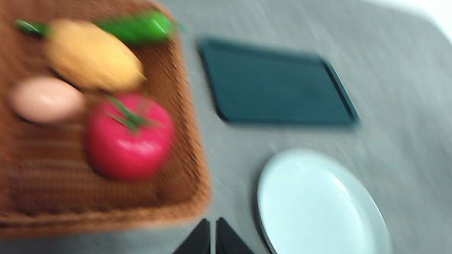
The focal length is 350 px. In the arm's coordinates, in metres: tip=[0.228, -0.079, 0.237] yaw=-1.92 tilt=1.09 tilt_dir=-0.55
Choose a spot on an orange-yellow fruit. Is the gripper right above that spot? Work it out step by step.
Orange-yellow fruit: pixel (94, 55)
Where the gripper would land: below the picture
Offset right in the picture ≈ -0.076 m
Offset up in the picture ≈ 0.232 m
Picture right, in the arm's axes = (cos(yaw), sin(yaw)) = (cos(-1.92), sin(-1.92)) = (-0.342, -0.940)
Picture up, in the arm's axes = (-sin(yaw), cos(yaw)) = (0.940, -0.342)
Move = offset right × picture right + offset up × picture up = -0.076 × (-0.342, -0.940) + 0.232 × (0.940, -0.342) = (0.244, -0.008) m
Goal = tip + move = (0.228, -0.079) + (0.244, -0.008) = (0.472, -0.087) m
Length of the move = √(0.244² + (-0.008)²) = 0.244 m
Lined up (within 0.02 m)? 0.244 ≥ 0.02, so no
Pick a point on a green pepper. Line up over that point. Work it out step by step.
Green pepper: pixel (140, 26)
Where the gripper would land: below the picture
Offset right in the picture ≈ -0.041 m
Offset up in the picture ≈ 0.300 m
Picture right, in the arm's axes = (cos(yaw), sin(yaw)) = (cos(-1.92), sin(-1.92)) = (-0.342, -0.940)
Picture up, in the arm's axes = (-sin(yaw), cos(yaw)) = (0.940, -0.342)
Move = offset right × picture right + offset up × picture up = -0.041 × (-0.342, -0.940) + 0.300 × (0.940, -0.342) = (0.296, -0.064) m
Goal = tip + move = (0.228, -0.079) + (0.296, -0.064) = (0.524, -0.143) m
Length of the move = √(0.296² + (-0.064)²) = 0.303 m
Lined up before moving (within 0.02 m)? 0.303 ≥ 0.02, so no
